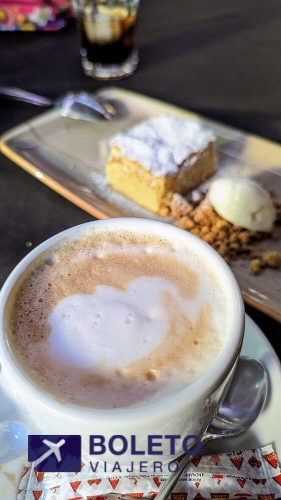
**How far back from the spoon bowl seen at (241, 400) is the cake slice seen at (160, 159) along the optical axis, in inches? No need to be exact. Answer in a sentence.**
The camera's distance to the cake slice seen at (160, 159) is greater than its distance to the spoon bowl seen at (241, 400) by 5 inches.

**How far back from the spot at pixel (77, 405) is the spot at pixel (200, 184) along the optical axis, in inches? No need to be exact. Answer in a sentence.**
The camera's distance to the spot at pixel (200, 184) is greater than its distance to the spot at pixel (77, 405) by 8 inches.

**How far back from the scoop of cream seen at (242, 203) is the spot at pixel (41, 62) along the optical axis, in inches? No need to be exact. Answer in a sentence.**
The camera's distance to the spot at pixel (41, 62) is greater than its distance to the scoop of cream seen at (242, 203) by 7 inches.

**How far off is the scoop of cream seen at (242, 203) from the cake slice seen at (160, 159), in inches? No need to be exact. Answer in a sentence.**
The real-world distance between the cake slice seen at (160, 159) and the scoop of cream seen at (242, 203) is approximately 2 inches.

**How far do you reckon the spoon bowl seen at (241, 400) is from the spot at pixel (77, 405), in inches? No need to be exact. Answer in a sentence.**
From the spoon bowl seen at (241, 400) to the spot at pixel (77, 405) it is 3 inches.

